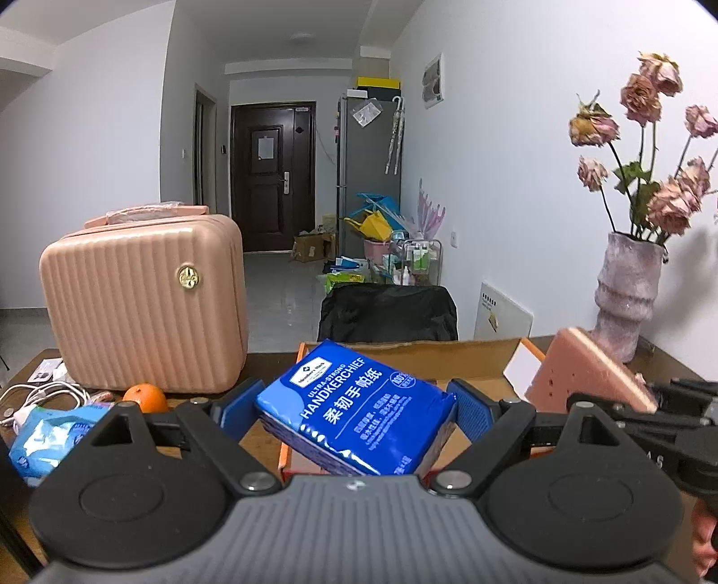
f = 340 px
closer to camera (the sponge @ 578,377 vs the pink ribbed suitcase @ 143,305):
The sponge
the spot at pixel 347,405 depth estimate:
12.6cm
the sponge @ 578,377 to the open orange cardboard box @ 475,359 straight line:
27.9cm
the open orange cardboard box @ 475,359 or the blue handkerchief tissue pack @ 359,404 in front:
The blue handkerchief tissue pack
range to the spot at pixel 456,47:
148.7cm
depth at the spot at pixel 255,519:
4.7cm
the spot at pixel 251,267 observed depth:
396.5cm
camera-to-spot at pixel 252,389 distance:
13.1cm
